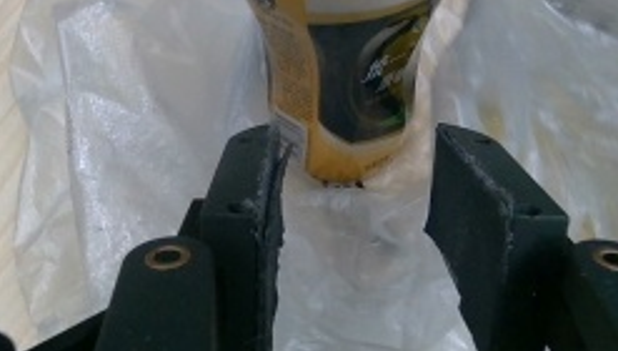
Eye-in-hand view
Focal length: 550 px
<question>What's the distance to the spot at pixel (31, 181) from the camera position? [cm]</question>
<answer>21.4 centimetres</answer>
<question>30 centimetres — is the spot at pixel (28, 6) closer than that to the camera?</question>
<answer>Yep</answer>
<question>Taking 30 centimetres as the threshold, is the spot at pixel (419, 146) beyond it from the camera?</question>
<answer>Nope</answer>
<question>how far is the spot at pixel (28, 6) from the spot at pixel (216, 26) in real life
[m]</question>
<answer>0.089 metres</answer>
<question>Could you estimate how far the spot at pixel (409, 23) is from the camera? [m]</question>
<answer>0.132 metres</answer>
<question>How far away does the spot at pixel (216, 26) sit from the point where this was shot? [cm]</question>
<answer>18.1 centimetres</answer>
